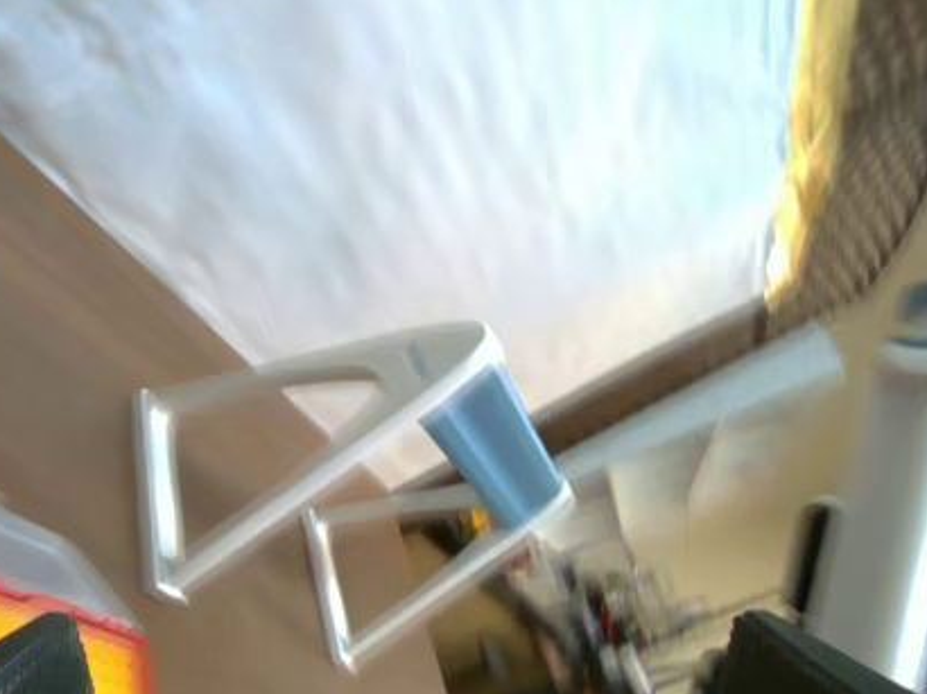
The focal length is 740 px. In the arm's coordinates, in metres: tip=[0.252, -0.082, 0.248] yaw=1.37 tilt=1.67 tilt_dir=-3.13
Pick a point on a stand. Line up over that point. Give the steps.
Stand: at (322, 487)
Where the gripper would land: left of the image
Gap right in the image ~ 0.077 m
Gap up in the image ~ 0.372 m
Image right, in the arm's axes = (cos(yaw), sin(yaw)) = (cos(1.37), sin(1.37)) = (0.199, 0.980)
Image up, in the arm's axes = (-sin(yaw), cos(yaw)) = (-0.980, 0.199)
Move = gap right * image right + gap up * image up = 0.077 * (0.199, 0.980) + 0.372 * (-0.980, 0.199) = (-0.349, 0.149) m
New position = tip + move = (0.252, -0.082) + (-0.349, 0.149) = (-0.097, 0.067) m
Distance to move = sqrt((-0.349)**2 + 0.149**2) = 0.379 m
Lined up to begin with (within 0.02 m)? 0.379 >= 0.02, so no
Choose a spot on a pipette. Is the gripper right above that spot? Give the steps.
Pipette: at (912, 521)
Where the gripper would land: left of the image
Gap right in the image ~ 0.113 m
Gap up in the image ~ 0.157 m
Image right, in the arm's axes = (cos(yaw), sin(yaw)) = (cos(1.37), sin(1.37)) = (0.199, 0.980)
Image up, in the arm's axes = (-sin(yaw), cos(yaw)) = (-0.980, 0.199)
Move = gap right * image right + gap up * image up = 0.113 * (0.199, 0.980) + 0.157 * (-0.980, 0.199) = (-0.131, 0.142) m
New position = tip + move = (0.252, -0.082) + (-0.131, 0.142) = (0.121, 0.060) m
Distance to move = sqrt((-0.131)**2 + 0.142**2) = 0.193 m
Lined up (within 0.02 m)? 0.193 >= 0.02, so no
